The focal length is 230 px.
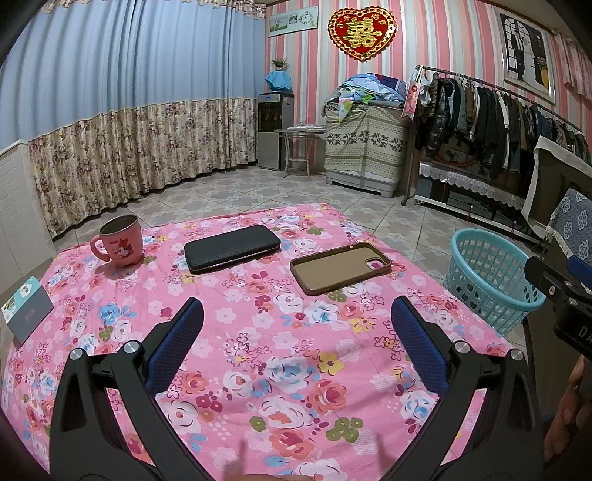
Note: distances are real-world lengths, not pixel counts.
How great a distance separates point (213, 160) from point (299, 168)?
3.523 feet

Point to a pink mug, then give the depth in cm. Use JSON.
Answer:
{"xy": [120, 241], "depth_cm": 27.9}

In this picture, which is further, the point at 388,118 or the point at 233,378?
the point at 388,118

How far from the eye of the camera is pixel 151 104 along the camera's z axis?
166.8cm

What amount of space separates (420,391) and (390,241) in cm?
127.9

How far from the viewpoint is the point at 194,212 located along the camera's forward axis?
5.454ft

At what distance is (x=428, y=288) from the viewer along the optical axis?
0.290 metres

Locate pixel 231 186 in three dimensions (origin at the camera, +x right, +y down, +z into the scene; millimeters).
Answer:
(-660, -494, 2231)

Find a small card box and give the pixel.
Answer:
[26, 307]

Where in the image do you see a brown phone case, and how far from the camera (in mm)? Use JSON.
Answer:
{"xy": [340, 266], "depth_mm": 333}

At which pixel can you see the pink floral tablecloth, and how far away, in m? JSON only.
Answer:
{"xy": [259, 333], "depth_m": 0.226}

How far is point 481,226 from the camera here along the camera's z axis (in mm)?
1587

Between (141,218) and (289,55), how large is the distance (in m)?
2.648

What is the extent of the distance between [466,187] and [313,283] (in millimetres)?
2043

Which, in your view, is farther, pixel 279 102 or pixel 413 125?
pixel 279 102

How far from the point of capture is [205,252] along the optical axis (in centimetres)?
33.3

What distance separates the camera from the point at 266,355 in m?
0.202

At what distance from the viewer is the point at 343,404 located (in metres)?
0.154

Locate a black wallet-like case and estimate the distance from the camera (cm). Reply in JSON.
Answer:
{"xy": [231, 248], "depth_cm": 35.0}

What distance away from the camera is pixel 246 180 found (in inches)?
95.37

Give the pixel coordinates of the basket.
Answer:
[488,281]

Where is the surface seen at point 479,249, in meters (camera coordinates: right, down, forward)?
(0.426, 0.034, 0.403)
